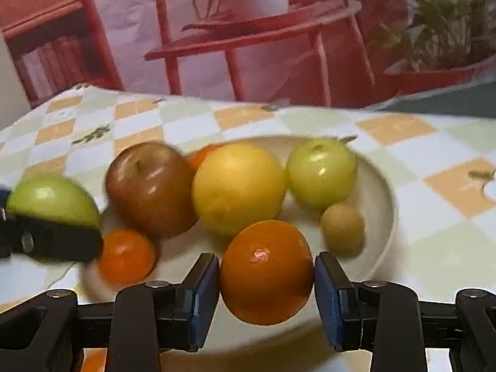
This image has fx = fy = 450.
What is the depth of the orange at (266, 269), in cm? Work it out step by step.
Physical size ~ 3.5 cm
Edge pixels: (266, 220), (266, 325)
Apparent size = 325 - 220 = 105 px
Distance = focal length * physical size / apparent size = 450 * 3.5 / 105 = 15.0 cm
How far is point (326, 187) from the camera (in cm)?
27.5
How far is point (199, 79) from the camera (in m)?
0.935
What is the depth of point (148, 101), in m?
0.557
